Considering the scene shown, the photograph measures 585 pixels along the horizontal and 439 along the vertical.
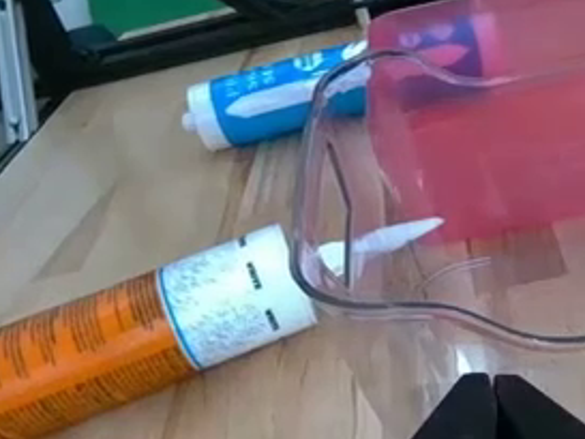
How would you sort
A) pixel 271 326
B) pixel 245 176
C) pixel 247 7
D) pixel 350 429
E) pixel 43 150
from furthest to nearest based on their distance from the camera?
pixel 247 7 → pixel 43 150 → pixel 245 176 → pixel 271 326 → pixel 350 429

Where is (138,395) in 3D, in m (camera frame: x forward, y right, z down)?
(0.308, -0.064, 0.075)

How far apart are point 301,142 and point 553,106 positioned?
237 millimetres

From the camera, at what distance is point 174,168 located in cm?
52.9

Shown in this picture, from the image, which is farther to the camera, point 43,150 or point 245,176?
point 43,150

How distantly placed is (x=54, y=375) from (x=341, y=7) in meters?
0.52

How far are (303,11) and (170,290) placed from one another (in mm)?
489

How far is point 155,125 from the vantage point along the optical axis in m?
0.62

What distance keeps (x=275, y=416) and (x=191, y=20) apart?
24.33 inches

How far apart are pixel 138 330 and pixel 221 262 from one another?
43mm

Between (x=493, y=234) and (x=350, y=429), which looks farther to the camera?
(x=493, y=234)

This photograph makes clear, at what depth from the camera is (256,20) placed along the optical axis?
0.74m

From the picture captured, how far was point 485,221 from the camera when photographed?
326 mm

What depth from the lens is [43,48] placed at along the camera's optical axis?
0.74m

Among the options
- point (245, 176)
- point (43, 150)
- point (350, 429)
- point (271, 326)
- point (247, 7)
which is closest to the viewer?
point (350, 429)

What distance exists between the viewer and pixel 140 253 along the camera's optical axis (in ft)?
1.42

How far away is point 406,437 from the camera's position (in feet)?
0.81

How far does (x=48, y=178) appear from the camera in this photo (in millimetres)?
580

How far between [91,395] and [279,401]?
7.6cm

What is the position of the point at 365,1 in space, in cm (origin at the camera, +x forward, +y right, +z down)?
(66.9, 7.1, -20.4)

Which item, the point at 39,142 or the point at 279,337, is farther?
the point at 39,142

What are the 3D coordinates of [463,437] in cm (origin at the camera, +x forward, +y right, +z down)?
(7.6, 2.0, 2.5)

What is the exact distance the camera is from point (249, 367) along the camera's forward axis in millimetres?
312
